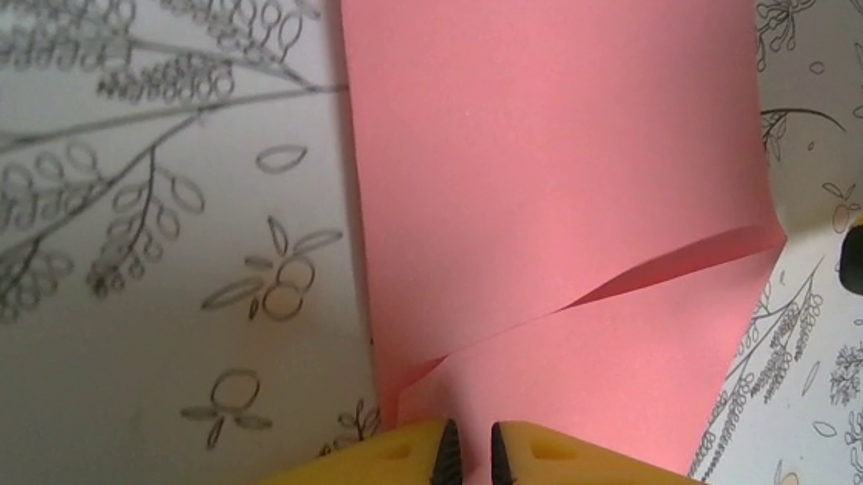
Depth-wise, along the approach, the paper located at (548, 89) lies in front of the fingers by 3.2 cm.
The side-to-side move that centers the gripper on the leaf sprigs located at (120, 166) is 4.1 cm left.
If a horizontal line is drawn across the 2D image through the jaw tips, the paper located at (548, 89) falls above it.
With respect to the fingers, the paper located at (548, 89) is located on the right.
